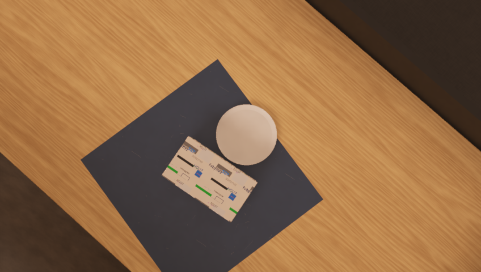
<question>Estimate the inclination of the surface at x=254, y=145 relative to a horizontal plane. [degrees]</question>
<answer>0</answer>
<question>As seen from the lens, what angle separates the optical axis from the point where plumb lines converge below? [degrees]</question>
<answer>3</answer>
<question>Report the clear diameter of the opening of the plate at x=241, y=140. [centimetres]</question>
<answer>15.2</answer>
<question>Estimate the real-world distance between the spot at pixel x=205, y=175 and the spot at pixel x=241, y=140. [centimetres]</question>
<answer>14.3</answer>
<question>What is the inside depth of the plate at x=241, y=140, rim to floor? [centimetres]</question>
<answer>0.9</answer>
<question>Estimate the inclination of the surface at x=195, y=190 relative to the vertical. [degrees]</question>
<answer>90</answer>
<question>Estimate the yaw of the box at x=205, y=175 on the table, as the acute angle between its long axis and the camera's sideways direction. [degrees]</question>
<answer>34</answer>
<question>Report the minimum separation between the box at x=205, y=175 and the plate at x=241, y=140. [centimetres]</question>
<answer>0.6</answer>
